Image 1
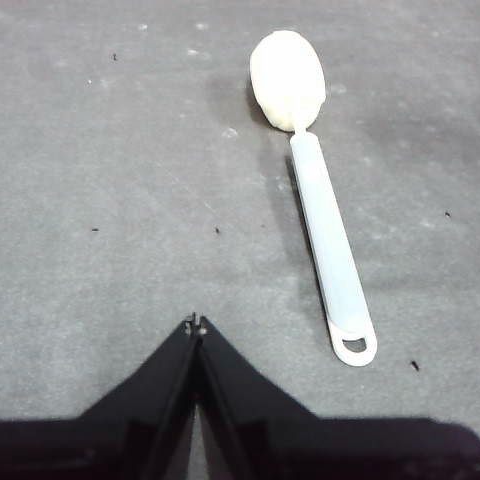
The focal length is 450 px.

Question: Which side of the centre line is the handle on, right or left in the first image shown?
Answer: right

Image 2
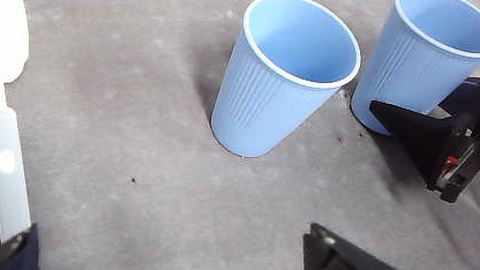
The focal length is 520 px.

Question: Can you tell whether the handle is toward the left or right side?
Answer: left

